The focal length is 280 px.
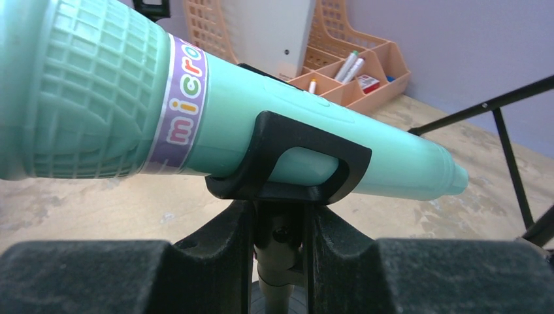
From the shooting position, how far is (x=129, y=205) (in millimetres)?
358

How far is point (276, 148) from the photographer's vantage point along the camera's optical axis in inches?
2.96

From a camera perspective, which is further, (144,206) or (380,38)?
(380,38)

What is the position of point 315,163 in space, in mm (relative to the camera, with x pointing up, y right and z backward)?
(0, 10, -89)

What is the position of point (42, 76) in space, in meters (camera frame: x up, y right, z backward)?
(0.015, -0.041, -0.048)

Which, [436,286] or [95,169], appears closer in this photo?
[436,286]

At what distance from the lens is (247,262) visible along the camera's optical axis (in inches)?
3.83

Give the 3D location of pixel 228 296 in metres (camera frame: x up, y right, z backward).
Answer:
(-0.032, -0.013, -0.067)

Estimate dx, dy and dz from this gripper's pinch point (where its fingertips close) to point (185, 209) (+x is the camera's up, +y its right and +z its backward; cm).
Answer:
(-4.5, -11.9, -20.4)

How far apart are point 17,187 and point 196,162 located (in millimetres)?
450

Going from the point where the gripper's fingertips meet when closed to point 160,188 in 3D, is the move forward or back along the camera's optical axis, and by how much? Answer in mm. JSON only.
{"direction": "forward", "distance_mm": 230}

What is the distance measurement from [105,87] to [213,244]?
4.4cm

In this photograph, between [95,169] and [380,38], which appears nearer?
[95,169]

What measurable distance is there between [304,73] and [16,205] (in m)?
0.442

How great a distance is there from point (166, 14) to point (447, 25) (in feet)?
1.584

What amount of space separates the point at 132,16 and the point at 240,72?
0.088ft

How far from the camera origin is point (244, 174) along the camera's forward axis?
0.076m

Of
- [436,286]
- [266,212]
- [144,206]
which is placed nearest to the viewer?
[436,286]

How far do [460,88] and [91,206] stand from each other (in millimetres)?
644

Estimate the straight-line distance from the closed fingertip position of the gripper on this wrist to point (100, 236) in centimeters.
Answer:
27.7

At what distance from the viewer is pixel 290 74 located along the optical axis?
46.6 centimetres

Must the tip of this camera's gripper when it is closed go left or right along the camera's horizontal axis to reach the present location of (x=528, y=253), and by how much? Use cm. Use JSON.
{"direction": "right", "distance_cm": 3.1}

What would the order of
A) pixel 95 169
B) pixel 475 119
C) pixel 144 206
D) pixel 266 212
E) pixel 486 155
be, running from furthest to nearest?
pixel 475 119 → pixel 486 155 → pixel 144 206 → pixel 266 212 → pixel 95 169

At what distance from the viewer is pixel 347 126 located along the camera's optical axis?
9.4cm

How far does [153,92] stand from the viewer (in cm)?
5.9

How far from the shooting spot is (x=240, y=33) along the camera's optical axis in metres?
0.497

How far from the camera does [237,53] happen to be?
1.695 feet
